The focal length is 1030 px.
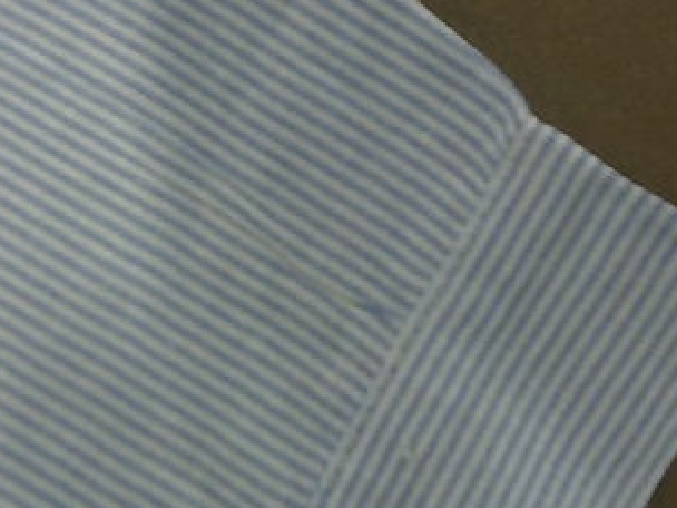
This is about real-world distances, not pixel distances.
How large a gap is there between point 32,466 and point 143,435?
0.056 feet

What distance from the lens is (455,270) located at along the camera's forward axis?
0.15 m

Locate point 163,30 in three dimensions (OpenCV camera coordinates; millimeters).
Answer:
(-26, -34, 155)

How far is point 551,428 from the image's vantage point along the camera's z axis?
151mm

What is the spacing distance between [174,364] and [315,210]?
3.1 centimetres

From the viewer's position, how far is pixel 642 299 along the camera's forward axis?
15.1 centimetres

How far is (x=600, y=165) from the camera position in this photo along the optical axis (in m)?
0.15

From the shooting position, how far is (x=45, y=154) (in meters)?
0.16

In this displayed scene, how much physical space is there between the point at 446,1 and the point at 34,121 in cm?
6.5

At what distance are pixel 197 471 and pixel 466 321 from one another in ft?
0.15

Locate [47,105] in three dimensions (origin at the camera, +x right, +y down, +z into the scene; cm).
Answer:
(-4.4, -2.3, 15.8)

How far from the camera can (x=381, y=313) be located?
154mm

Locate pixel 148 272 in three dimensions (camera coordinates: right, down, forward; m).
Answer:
(-0.029, 0.003, 0.157)

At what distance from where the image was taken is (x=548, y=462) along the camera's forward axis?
15.1cm

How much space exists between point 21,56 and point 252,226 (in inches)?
1.74

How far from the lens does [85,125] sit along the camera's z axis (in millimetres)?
157

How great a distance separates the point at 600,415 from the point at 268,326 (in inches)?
1.99

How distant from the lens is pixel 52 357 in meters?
0.16
